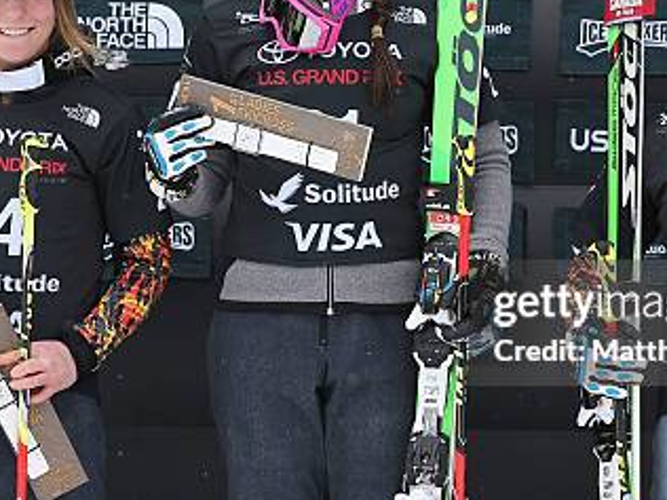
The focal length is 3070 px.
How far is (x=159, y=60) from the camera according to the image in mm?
8220

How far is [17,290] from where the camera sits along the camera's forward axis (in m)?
6.78

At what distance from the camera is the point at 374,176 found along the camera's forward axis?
6.78 metres

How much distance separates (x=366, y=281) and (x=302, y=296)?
0.47 ft

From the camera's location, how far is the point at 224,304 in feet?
22.6

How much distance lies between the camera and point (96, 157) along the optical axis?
683cm

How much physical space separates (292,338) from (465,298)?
0.41 meters

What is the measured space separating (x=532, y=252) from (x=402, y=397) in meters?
1.59

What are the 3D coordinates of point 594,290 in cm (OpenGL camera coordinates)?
(58, -9, -682)

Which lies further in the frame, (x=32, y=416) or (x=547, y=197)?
(x=547, y=197)

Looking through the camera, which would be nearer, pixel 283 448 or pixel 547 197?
pixel 283 448

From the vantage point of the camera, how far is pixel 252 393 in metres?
6.69

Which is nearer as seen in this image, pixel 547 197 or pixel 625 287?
pixel 625 287

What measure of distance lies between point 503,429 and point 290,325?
5.67 ft

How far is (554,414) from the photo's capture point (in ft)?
27.2

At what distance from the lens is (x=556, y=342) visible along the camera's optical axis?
27.4 feet

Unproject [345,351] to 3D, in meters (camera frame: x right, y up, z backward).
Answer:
(0.03, -0.22, -6.68)

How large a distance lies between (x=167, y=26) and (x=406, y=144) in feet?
4.98

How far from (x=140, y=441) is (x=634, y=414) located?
194 centimetres

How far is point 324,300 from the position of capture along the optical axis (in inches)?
264

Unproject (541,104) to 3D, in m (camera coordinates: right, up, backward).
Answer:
(0.56, 0.39, -8.20)
